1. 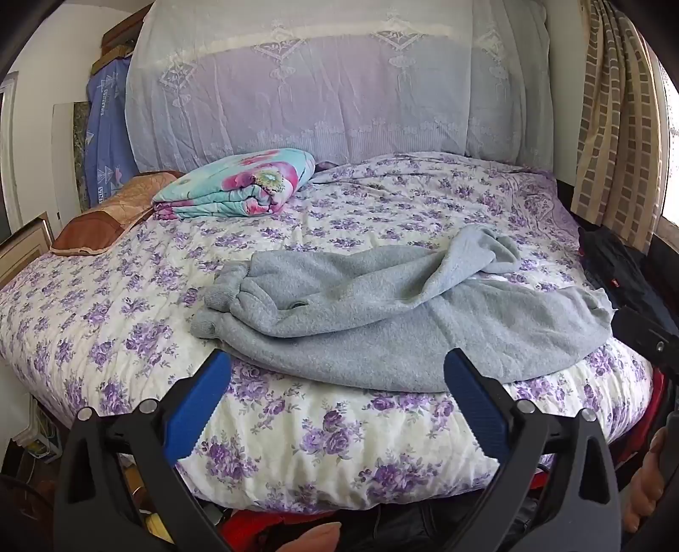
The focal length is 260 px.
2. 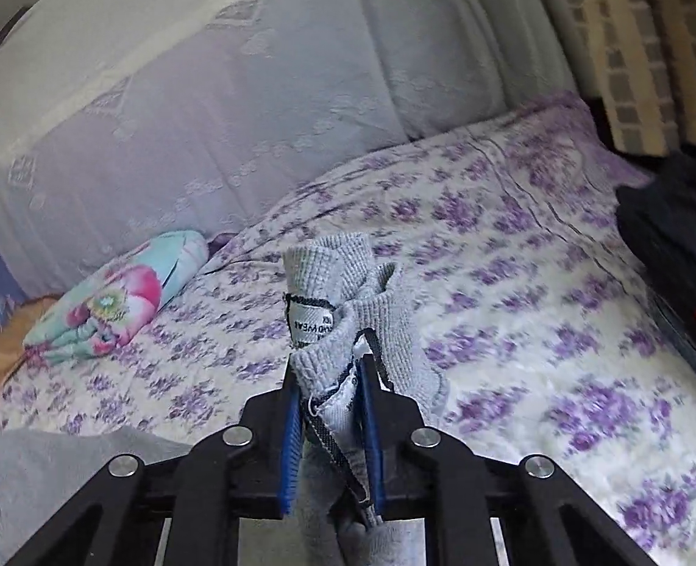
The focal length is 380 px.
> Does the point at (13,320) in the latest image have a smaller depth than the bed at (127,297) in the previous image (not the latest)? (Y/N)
N
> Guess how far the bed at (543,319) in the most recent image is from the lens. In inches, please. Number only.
13.0
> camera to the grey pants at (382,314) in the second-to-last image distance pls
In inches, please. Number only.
10.9
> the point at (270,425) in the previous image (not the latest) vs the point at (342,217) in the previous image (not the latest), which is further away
point at (342,217) in the previous image (not the latest)
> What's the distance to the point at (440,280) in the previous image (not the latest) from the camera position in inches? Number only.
12.0
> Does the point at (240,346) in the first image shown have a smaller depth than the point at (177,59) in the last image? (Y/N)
Y
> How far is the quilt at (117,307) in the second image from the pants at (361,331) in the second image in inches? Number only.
26.7
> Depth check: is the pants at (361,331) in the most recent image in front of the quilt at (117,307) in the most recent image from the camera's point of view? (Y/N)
Y
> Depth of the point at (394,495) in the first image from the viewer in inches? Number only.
6.3
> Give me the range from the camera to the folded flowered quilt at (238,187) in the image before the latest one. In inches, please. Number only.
24.4
